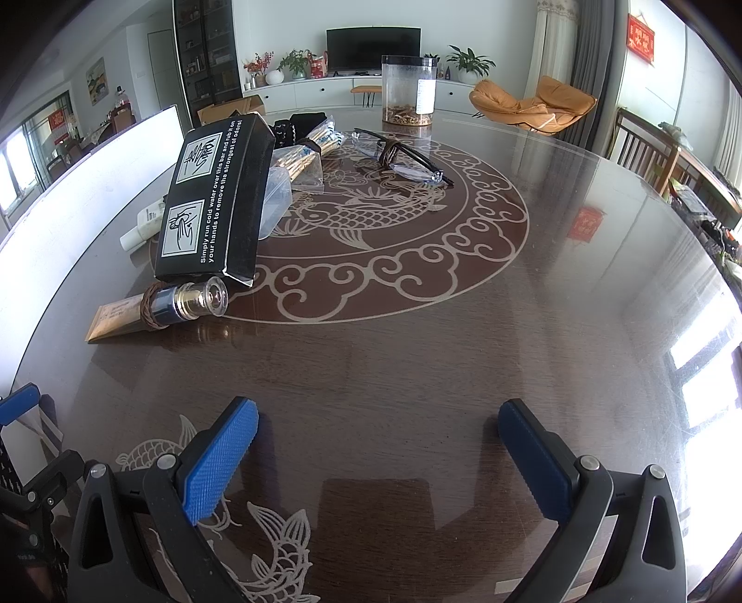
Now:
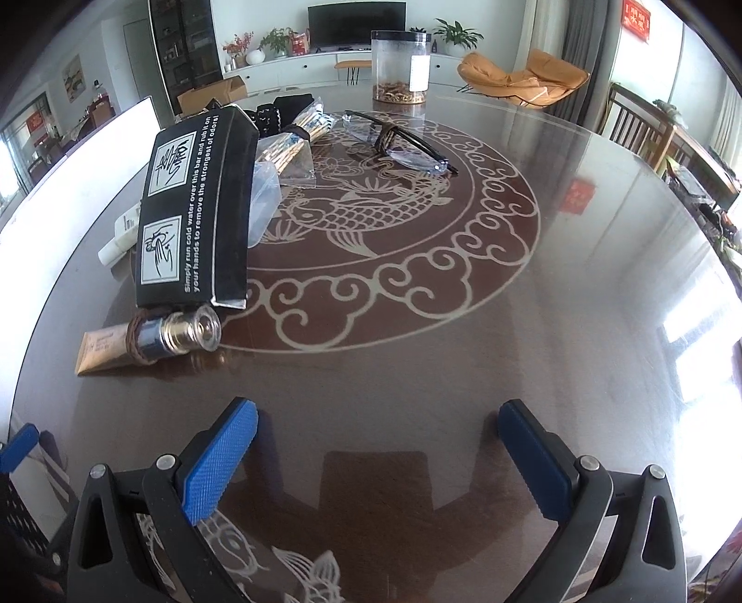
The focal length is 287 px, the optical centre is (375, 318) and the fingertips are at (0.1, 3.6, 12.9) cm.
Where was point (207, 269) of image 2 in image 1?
[222, 245]
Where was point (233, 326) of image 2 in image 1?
[239, 301]
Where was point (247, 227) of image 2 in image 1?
[259, 221]
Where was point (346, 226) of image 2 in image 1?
[348, 225]
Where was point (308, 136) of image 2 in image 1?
[319, 149]
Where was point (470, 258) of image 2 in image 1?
[458, 253]
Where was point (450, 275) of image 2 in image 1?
[438, 266]
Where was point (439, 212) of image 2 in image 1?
[433, 216]
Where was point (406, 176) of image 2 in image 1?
[406, 186]
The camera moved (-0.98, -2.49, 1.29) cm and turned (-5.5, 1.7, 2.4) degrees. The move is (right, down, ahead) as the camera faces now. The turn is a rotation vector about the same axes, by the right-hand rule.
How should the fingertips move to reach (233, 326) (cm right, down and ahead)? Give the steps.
Match in image 1: (239, 301)
Lens distortion: small
Corrected for the turn = (239, 301) rotated by (5.5, -1.7, -2.4) degrees = (226, 279)
Parallax in y = 279 - 326 = -47 px
Pixels from centre = 279 - 318 = -39 px
Depth = (focal length * move down - pixels from centre * move ahead) / parallax = (287 * (-2.49) - (-39) * 1.29) / (-47) = (-714.63 - (-50.31)) / (-47) = -664.32 / (-47) = 14.1 cm
Right of the camera ~ -7.6 cm
Down from the camera ~ 0.4 cm
From the fingertips = (right, down, depth) - fingertips = (-7.6, 0.4, 14.1) - (0.1, 3.6, 12.9) = (-7.7, -3.2, 1.2) cm
Between the fingers? no
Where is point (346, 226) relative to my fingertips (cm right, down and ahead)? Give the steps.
Match in image 1: (348, 225)
Lens distortion: small
Corrected for the turn = (348, 225) rotated by (5.5, -1.7, -2.4) degrees = (334, 195)
Parallax in y = 195 - 226 = -31 px
Pixels from centre = 195 - 318 = -123 px
Depth = (focal length * move down - pixels from centre * move ahead) / parallax = (287 * (-2.49) - (-123) * 1.29) / (-31) = (-714.63 - (-158.67)) / (-31) = -555.96 / (-31) = 17.9 cm
Right of the camera ~ -1.9 cm
Down from the camera ~ -6.0 cm
From the fingertips = (right, down, depth) - fingertips = (-1.9, -6.0, 17.9) - (0.1, 3.6, 12.9) = (-2.0, -9.6, 5.0) cm
Between the fingers? no
